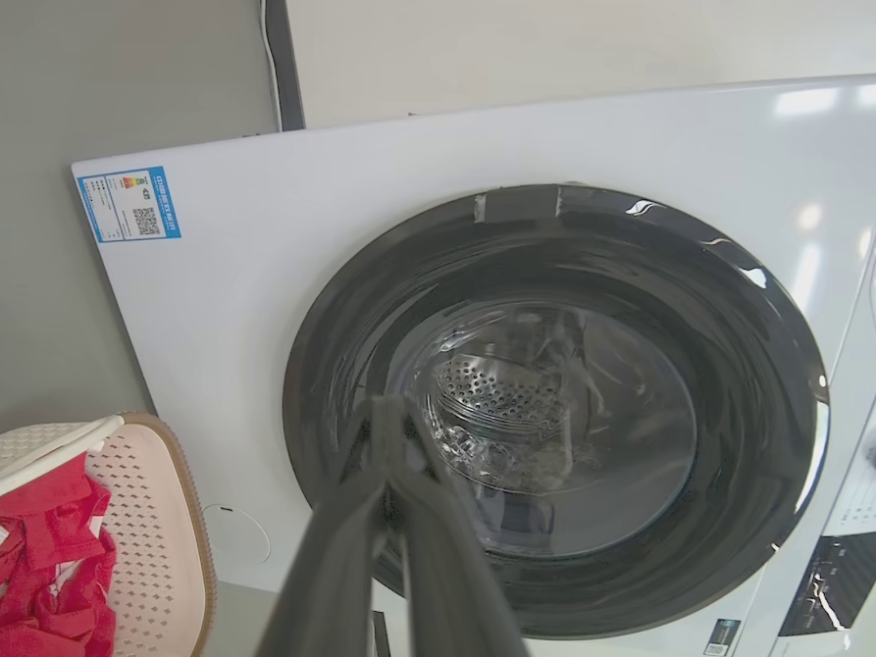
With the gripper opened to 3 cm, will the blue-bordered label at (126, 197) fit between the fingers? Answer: no
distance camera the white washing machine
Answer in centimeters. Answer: 39 cm
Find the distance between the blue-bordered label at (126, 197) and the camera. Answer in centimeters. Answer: 47 cm
